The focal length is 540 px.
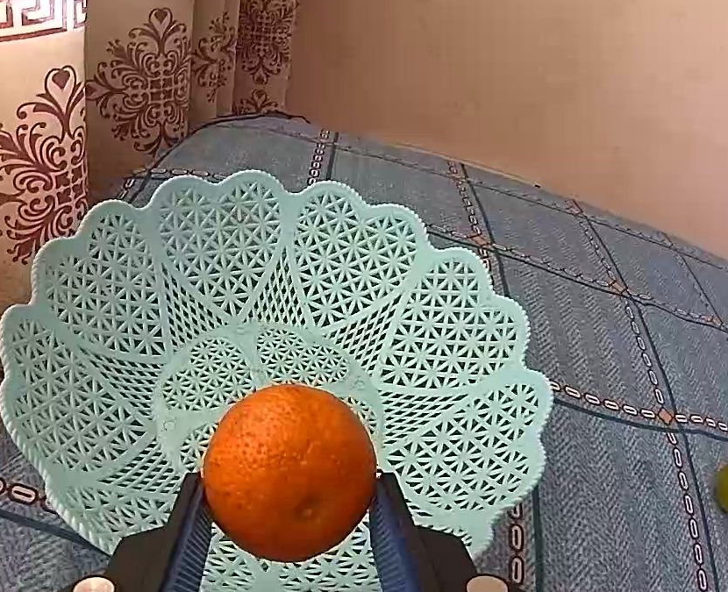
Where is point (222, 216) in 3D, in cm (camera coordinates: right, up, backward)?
(-7.3, 4.2, -27.3)

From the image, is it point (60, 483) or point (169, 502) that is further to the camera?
point (169, 502)

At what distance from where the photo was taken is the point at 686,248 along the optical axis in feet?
1.76

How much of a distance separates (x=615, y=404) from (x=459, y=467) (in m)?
0.15

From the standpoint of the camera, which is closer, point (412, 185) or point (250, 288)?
point (250, 288)

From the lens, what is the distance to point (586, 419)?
0.28 m

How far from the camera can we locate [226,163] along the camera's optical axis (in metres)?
0.40

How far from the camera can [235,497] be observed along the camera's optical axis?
9.8 centimetres

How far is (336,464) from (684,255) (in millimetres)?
556

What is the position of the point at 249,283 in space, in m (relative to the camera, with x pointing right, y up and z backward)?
(-0.059, 0.007, -0.276)

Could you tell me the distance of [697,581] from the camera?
21.8 centimetres

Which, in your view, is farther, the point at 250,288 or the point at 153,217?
the point at 250,288

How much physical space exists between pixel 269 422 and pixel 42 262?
15.0 cm

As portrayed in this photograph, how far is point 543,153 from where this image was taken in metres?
1.12

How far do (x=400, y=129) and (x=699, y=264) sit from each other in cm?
73.7

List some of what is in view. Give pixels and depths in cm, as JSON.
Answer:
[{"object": "rough-skinned orange", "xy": [288, 471], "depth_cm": 9.8}, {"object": "mint-green lattice plastic basket", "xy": [152, 272], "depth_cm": 24.8}, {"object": "mint lattice plastic basket", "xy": [117, 324], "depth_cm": 22.9}]

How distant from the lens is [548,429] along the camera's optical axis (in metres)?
0.27

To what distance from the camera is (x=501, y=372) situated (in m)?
0.23
